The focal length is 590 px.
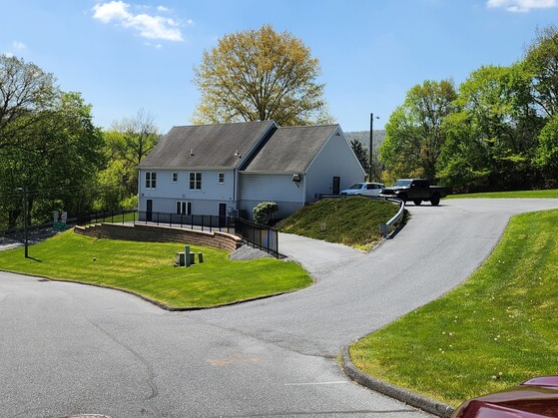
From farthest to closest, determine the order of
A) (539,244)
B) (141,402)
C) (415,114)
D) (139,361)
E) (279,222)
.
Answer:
(415,114) → (279,222) → (539,244) → (139,361) → (141,402)

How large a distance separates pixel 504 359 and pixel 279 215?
1521 inches

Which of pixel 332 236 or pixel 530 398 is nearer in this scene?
pixel 530 398

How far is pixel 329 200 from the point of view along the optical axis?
141ft

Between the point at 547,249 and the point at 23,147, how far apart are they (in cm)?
6126

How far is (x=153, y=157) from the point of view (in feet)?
196

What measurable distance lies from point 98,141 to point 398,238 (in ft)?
177

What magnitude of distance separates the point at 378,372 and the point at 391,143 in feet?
212

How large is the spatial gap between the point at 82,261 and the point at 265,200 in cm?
1501

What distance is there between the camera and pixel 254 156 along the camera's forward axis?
52308mm

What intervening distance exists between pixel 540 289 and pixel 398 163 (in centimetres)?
5675

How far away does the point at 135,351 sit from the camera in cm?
1150

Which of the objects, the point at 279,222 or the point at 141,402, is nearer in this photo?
the point at 141,402

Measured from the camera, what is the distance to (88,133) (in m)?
72.7

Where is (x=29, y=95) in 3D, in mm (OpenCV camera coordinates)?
(-27913, -12817, 68116)

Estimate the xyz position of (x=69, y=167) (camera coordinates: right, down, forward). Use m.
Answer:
(-23.79, -4.81, 69.00)

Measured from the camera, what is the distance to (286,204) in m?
47.7

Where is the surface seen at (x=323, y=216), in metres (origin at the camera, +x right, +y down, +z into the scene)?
(3.09, 0.54, 40.15)

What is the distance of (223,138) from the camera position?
56.6 metres

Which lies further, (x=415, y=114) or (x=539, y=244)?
(x=415, y=114)

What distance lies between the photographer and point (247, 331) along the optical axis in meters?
13.9

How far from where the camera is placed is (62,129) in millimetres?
69990

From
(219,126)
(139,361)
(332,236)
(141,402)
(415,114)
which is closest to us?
(141,402)
